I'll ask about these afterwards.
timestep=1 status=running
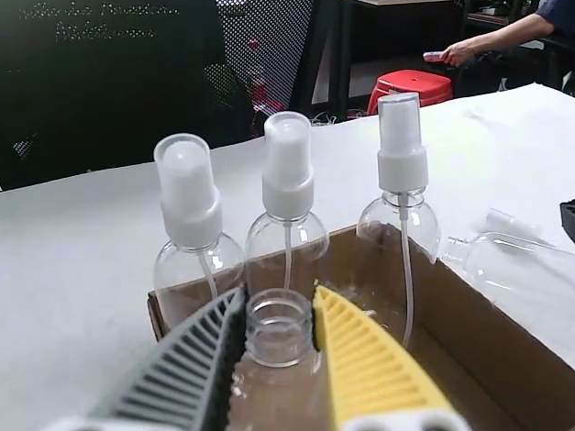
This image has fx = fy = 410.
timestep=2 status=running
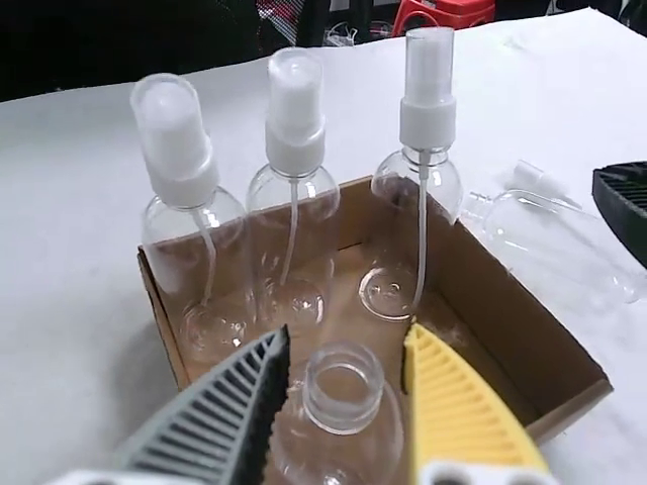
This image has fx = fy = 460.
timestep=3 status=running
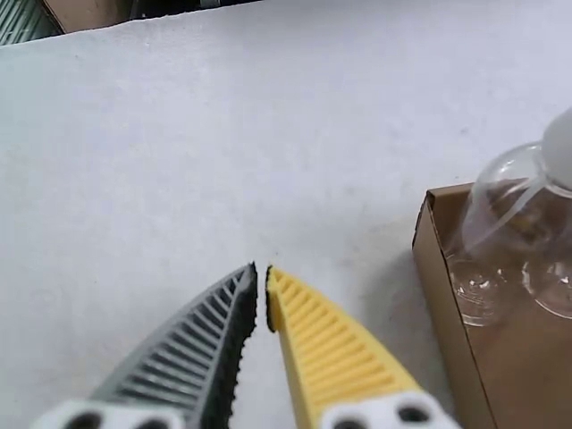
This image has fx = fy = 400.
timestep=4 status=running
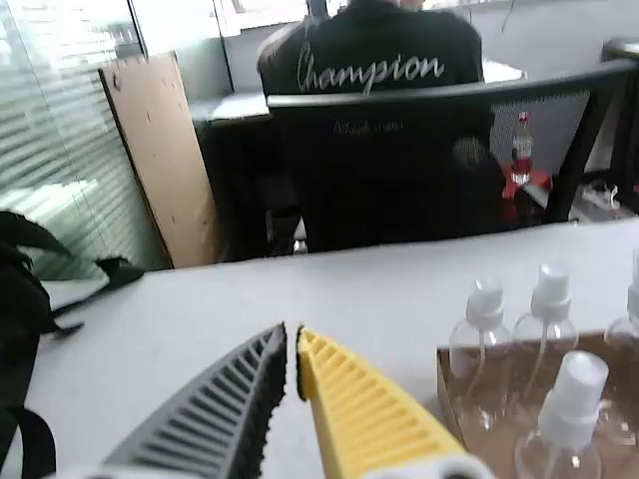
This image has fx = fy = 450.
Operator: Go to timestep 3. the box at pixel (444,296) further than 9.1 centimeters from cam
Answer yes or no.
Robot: Yes.
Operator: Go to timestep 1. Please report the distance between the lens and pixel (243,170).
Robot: 46.0 centimeters.
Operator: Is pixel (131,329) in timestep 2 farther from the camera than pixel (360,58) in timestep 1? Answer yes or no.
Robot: No.
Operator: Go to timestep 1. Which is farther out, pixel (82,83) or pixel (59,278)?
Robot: Pixel (82,83).
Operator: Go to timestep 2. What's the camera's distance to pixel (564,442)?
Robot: 21.4 centimeters.
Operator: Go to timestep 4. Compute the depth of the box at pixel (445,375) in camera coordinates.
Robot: 37.3 centimeters.
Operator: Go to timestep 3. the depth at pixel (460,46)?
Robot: 31.5 centimeters.
